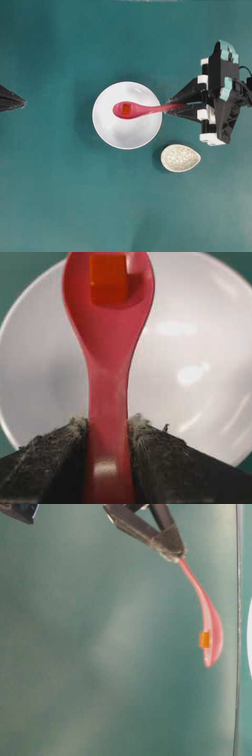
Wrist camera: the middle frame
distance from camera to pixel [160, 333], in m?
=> 0.357 m
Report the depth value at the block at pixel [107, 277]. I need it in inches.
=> 6.7 in
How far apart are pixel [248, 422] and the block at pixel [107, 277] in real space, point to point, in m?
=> 0.145 m
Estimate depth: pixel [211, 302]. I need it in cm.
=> 32.7 cm
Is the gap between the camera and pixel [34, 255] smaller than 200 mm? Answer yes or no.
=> no
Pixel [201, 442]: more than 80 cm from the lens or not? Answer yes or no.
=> no
